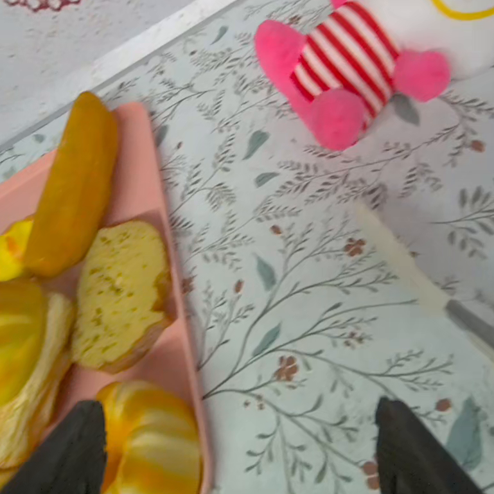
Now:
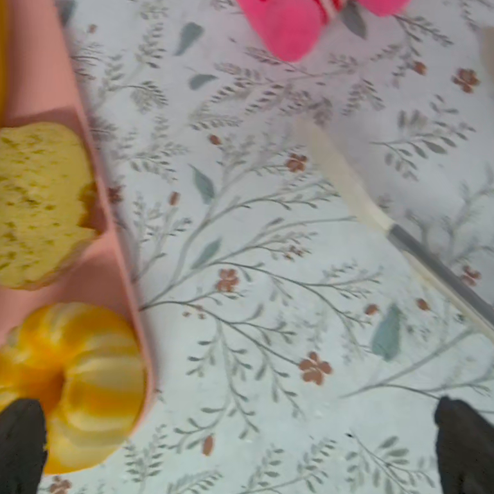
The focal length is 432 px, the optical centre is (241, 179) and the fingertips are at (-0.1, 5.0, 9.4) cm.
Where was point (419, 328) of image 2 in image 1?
out of view
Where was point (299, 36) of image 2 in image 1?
[339, 126]
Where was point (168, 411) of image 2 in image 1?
out of view
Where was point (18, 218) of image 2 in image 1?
[105, 305]
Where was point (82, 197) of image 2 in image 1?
[157, 284]
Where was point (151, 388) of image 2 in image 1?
[208, 483]
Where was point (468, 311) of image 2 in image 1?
out of view
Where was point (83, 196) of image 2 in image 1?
[157, 283]
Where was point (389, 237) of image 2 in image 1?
[449, 317]
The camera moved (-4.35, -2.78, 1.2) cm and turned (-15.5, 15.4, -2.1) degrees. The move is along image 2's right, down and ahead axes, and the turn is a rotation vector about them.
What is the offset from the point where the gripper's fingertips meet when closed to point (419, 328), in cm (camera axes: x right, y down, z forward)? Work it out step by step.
In image 1: out of view, so can't triangulate
Depth by eye: about 26.4 cm
Right of the camera: about 10.9 cm
Down from the camera: about 8.6 cm
From the fingertips = (right, down, depth) - fingertips = (10.9, 8.6, 26.4) - (-0.1, 5.0, 9.4) = (11.0, 3.6, 17.0) cm
Between the fingers? no
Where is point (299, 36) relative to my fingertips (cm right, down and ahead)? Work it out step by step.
In image 1: (339, 126)
Lens distortion: small
Without the rotation = (339, 126) rotated by (15.5, -15.4, 2.1) degrees = (227, 4)
Parallax in x = 227 - 299 = -72 px
Pixels from centre = 227 - 241 = -14 px
Depth = (focal length * move right - pixels from centre * move ahead) / parallax = (432 * (-4.35) - (-14) * 1.2) / (-72) = (-1879.2 - (-16.8)) / (-72) = -1862.4 / (-72) = 25.9 cm
Right of the camera: about 3.4 cm
Down from the camera: about -8.0 cm
From the fingertips = (right, down, depth) - fingertips = (3.4, -8.0, 25.9) - (-0.1, 5.0, 9.4) = (3.5, -13.0, 16.5) cm
Between the fingers? no
